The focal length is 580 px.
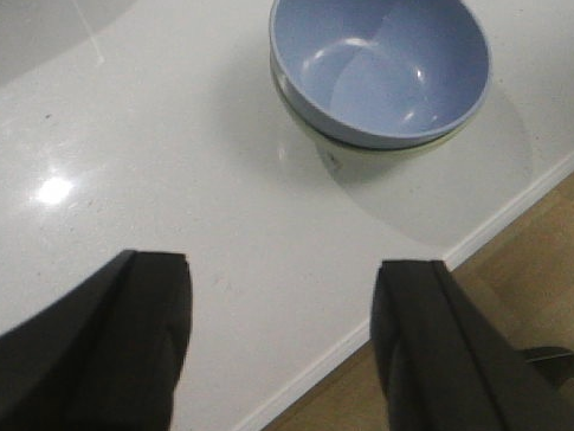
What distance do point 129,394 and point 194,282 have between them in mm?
286

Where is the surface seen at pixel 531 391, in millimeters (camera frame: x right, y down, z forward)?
(32, 23, 80)

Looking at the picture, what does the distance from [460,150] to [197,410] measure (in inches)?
9.12

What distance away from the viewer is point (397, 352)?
9.6cm

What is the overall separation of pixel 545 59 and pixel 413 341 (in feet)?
1.26

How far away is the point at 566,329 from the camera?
3.813ft

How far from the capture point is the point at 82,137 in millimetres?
402

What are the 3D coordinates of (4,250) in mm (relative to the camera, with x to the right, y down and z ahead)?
(-180, 22, 376)

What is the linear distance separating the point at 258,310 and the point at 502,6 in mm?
288

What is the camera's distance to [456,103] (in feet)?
1.15

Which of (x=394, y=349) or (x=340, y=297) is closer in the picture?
(x=394, y=349)

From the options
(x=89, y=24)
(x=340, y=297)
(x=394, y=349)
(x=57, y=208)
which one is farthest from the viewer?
(x=89, y=24)

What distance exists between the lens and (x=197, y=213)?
0.38 metres

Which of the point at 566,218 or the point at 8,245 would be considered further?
the point at 566,218

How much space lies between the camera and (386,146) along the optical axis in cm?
32.0

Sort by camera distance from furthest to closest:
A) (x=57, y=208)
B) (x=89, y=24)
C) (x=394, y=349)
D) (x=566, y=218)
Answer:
(x=566, y=218) > (x=89, y=24) > (x=57, y=208) > (x=394, y=349)

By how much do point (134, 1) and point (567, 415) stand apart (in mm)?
442

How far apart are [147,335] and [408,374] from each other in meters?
0.04

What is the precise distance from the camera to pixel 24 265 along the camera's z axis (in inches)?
14.66

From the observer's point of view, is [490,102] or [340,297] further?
[490,102]

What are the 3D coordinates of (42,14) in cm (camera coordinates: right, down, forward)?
(-19.0, -15.6, 44.2)

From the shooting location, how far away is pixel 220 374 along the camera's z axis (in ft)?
1.14

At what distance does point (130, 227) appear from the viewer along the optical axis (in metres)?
0.38
